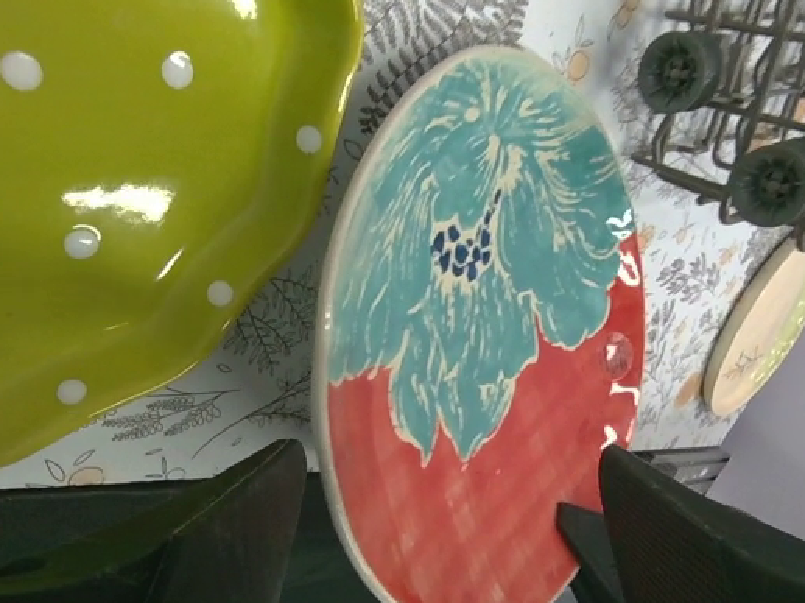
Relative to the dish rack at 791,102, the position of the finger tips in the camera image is lower.
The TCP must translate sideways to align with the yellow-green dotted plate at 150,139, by 7 cm left.
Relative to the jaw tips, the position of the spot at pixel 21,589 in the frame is lower.
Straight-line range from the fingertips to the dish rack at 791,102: 37 cm.
